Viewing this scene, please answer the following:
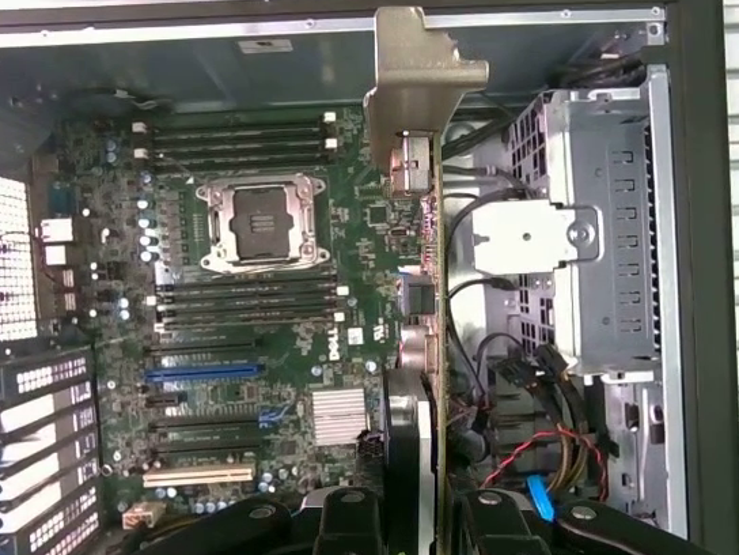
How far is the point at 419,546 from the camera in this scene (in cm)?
12.3

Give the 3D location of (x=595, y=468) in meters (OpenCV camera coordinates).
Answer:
(0.151, 0.127, 0.345)

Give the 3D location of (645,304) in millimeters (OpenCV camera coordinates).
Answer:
(188, 18, 355)

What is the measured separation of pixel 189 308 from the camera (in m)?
0.432

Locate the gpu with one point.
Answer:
(429, 373)

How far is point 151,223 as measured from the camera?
0.432m

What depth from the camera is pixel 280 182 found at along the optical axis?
43.2cm

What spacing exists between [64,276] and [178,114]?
154 millimetres

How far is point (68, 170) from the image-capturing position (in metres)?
0.431

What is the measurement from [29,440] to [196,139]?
0.246m

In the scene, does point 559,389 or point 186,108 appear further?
point 186,108

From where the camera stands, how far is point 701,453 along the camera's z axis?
285 mm

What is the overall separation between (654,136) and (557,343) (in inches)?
5.63

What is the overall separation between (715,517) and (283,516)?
0.295 m

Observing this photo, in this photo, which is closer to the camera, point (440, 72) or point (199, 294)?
point (440, 72)

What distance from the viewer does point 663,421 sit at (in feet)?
0.974

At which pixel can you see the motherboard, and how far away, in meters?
(300, 332), 0.435 meters

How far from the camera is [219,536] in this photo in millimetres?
89

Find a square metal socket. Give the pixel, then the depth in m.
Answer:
[264,223], 0.432 m

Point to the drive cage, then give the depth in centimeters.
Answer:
(606, 223), 35.6 centimeters
